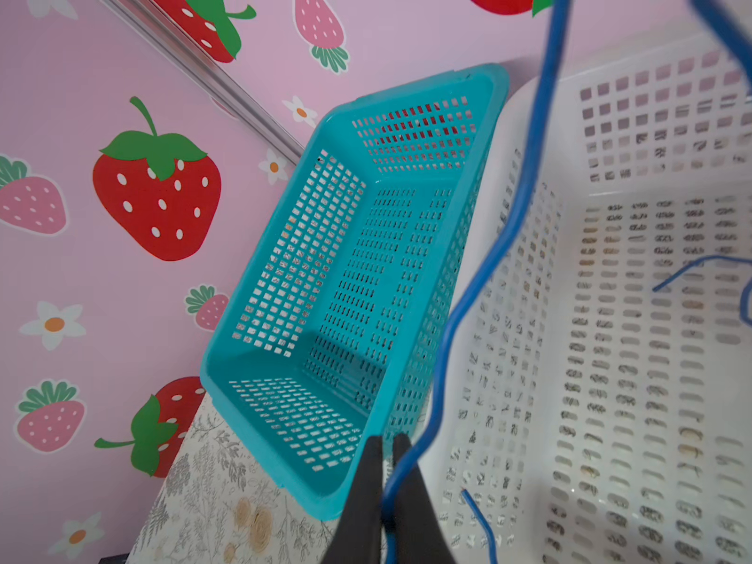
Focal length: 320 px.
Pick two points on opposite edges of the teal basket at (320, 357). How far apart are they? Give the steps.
Actual span ≈ 35.3 cm
Opposite edges: (269, 475), (464, 70)
Span in pixels = √((464 - 269)² + (475 - 70)²) = 449 px
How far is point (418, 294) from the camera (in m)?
0.219
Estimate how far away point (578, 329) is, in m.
0.243
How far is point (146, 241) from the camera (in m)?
0.492
